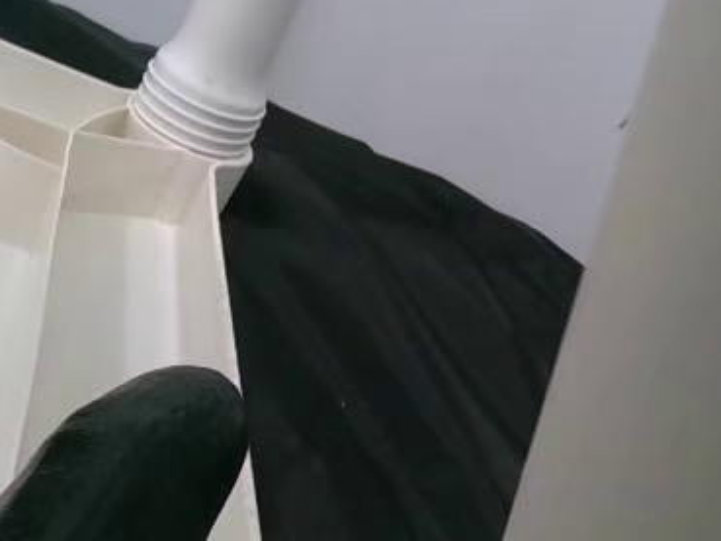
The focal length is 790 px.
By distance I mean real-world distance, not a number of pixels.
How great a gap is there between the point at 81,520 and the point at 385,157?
0.456 meters

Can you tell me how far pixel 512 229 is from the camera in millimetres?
546

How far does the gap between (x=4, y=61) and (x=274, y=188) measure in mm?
143

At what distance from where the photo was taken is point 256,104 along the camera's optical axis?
41.2cm

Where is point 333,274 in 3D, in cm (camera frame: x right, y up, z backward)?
(-1.3, -0.2, -40.1)

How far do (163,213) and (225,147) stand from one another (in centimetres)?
4.6

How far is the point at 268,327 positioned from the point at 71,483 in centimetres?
26.2

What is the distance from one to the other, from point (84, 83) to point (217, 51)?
0.067m

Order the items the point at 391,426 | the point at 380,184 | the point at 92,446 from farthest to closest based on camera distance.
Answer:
1. the point at 380,184
2. the point at 391,426
3. the point at 92,446

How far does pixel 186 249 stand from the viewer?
36.5 centimetres

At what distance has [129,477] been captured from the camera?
0.070 m

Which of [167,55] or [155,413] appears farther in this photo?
[167,55]

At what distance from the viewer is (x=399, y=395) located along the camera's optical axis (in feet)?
1.109

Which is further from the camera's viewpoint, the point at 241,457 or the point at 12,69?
the point at 12,69

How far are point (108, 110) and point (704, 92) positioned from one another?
0.376 meters

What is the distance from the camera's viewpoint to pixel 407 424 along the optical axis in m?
0.321

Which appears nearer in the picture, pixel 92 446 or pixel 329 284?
pixel 92 446

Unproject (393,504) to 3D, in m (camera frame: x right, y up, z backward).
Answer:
(0.012, -0.081, -0.268)

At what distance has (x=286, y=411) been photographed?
288 millimetres

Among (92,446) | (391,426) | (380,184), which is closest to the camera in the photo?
(92,446)

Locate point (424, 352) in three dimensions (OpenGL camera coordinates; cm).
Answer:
(3.2, -4.0, -38.4)

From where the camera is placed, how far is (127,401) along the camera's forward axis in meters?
0.090

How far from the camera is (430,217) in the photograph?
51.5 centimetres
